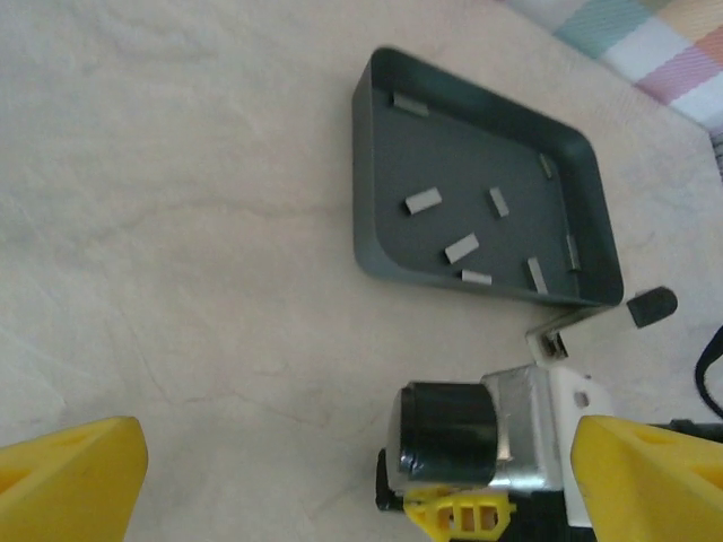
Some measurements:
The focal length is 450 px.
Question: Is the gripper's fingertip position short of the staples after moving 0.6 metres forward? (yes/no)
Answer: No

Question: Camera directions only: what left/right, up/down and forward/back move takes the staples at (423, 201) to the tray at (475, 147)? Measure in metres.
Answer: 0.059 to the right, then 0.062 up, then 0.064 forward

